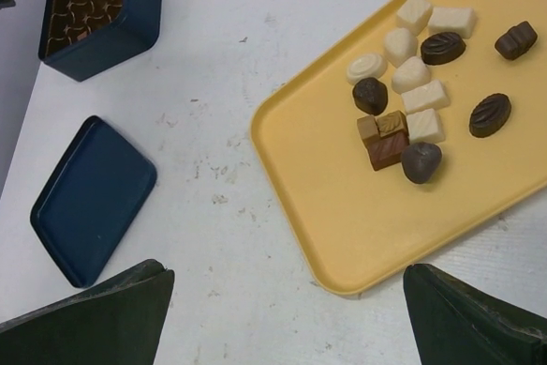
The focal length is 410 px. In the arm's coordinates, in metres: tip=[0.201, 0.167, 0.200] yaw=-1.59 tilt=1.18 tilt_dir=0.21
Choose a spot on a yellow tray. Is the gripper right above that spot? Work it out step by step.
Yellow tray: at (372, 221)
Going straight down, the gripper lands at: (412, 294)
Error right in the picture ≈ -0.029 m
Error up in the picture ≈ 0.061 m
Picture right, in the arm's axes = (cos(yaw), sin(yaw)) = (cos(-1.59), sin(-1.59)) = (-0.019, -1.000)
Picture up, in the arm's axes = (-sin(yaw), cos(yaw)) = (1.000, -0.019)
Move = error right · picture right + error up · picture up = -0.029 · (-0.019, -1.000) + 0.061 · (1.000, -0.019) = (0.062, 0.028) m
New position = tip + move = (0.201, 0.167) + (0.062, 0.028) = (0.263, 0.195) m
Distance to move = √(0.062² + 0.028²) = 0.068 m
Lined up (within 0.02 m)? 0.068 ≥ 0.02, so no
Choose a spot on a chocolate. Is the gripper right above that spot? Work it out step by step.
Chocolate: at (491, 114)
Going straight down, the gripper lands at: (412, 294)
Error right in the picture ≈ 0.073 m
Error up in the picture ≈ 0.130 m
Picture right, in the arm's axes = (cos(yaw), sin(yaw)) = (cos(-1.59), sin(-1.59)) = (-0.019, -1.000)
Picture up, in the arm's axes = (-sin(yaw), cos(yaw)) = (1.000, -0.019)
Move = error right · picture right + error up · picture up = 0.073 · (-0.019, -1.000) + 0.130 · (1.000, -0.019) = (0.129, -0.075) m
New position = tip + move = (0.201, 0.167) + (0.129, -0.075) = (0.330, 0.092) m
Distance to move = √(0.129² + (-0.075)²) = 0.149 m
Lined up (within 0.02 m)? 0.149 ≥ 0.02, so no
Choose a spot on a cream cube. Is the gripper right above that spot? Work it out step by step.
Cream cube: at (452, 20)
Going straight down, the gripper lands at: (412, 294)
Error right in the picture ≈ 0.054 m
Error up in the picture ≈ 0.223 m
Picture right, in the arm's axes = (cos(yaw), sin(yaw)) = (cos(-1.59), sin(-1.59)) = (-0.019, -1.000)
Picture up, in the arm's axes = (-sin(yaw), cos(yaw)) = (1.000, -0.019)
Move = error right · picture right + error up · picture up = 0.054 · (-0.019, -1.000) + 0.223 · (1.000, -0.019) = (0.222, -0.058) m
New position = tip + move = (0.201, 0.167) + (0.222, -0.058) = (0.423, 0.109) m
Distance to move = √(0.222² + (-0.058)²) = 0.229 m
Lined up (within 0.02 m)? 0.229 ≥ 0.02, so no
